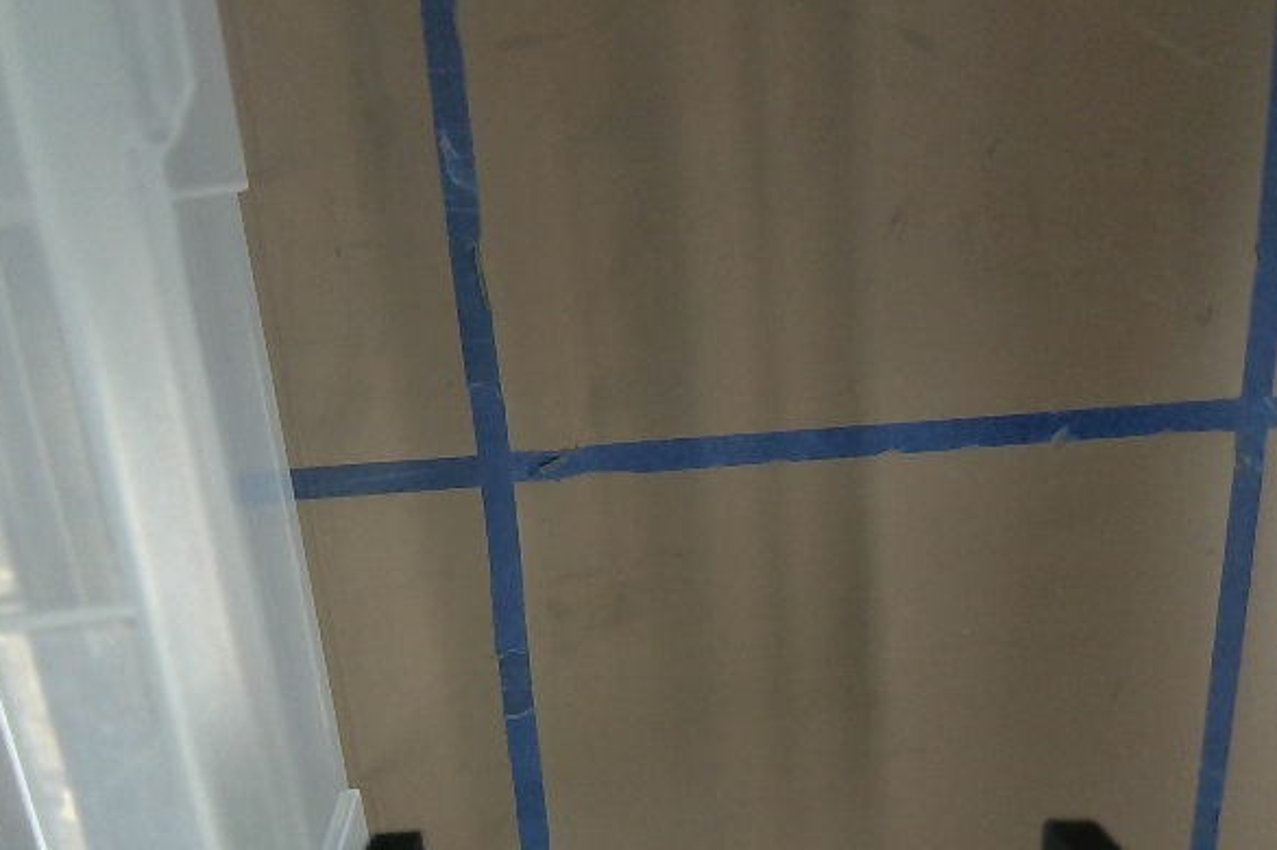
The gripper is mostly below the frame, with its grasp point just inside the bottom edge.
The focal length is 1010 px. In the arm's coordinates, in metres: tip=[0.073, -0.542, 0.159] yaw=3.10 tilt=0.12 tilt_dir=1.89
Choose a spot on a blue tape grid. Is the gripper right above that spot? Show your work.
Blue tape grid: pixel (1260, 413)
Where the gripper would land: (667, 552)
Gap right in the picture: about 0.187 m
Gap up in the picture: about 0.040 m
Picture right, in the arm's axes = (cos(yaw), sin(yaw)) = (cos(3.10), sin(3.10)) = (-0.999, 0.042)
Picture up, in the arm's axes = (-sin(yaw), cos(yaw)) = (-0.042, -0.999)
Move = gap right * picture right + gap up * picture up = 0.187 * (-0.999, 0.042) + 0.040 * (-0.042, -0.999) = (-0.188, -0.032) m
Goal = tip + move = (0.073, -0.542) + (-0.188, -0.032) = (-0.115, -0.574) m
Length of the move = sqrt((-0.188)^2 + (-0.032)^2) = 0.191 m
Lined up (within 0.02 m)? 0.191 >= 0.02, so no
